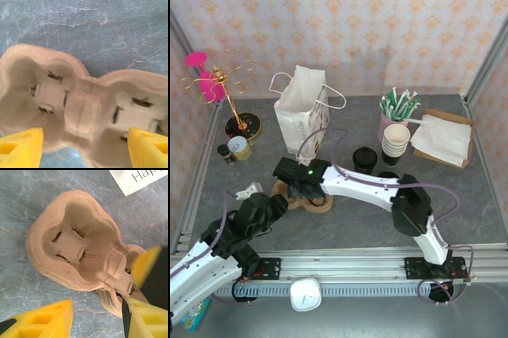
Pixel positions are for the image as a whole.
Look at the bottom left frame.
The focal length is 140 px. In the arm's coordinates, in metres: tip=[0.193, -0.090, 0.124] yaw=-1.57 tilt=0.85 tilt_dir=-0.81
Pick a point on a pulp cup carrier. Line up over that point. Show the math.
Pulp cup carrier: at (76, 254)
Spot straight below the gripper: (42, 287)
Gap right in the picture ≈ 0.038 m
Gap up in the picture ≈ 0.045 m
Picture right, in the arm's axes = (cos(yaw), sin(yaw)) = (cos(-1.57), sin(-1.57)) = (0.001, -1.000)
Picture up, in the arm's axes = (-sin(yaw), cos(yaw)) = (1.000, 0.001)
Move = gap right * picture right + gap up * picture up = 0.038 * (0.001, -1.000) + 0.045 * (1.000, 0.001) = (0.045, -0.038) m
Goal = tip + move = (0.193, -0.090) + (0.045, -0.038) = (0.238, -0.128) m
Length of the move = sqrt(0.045^2 + (-0.038)^2) = 0.059 m
Lined up before moving (within 0.02 m)? 0.059 >= 0.02, so no
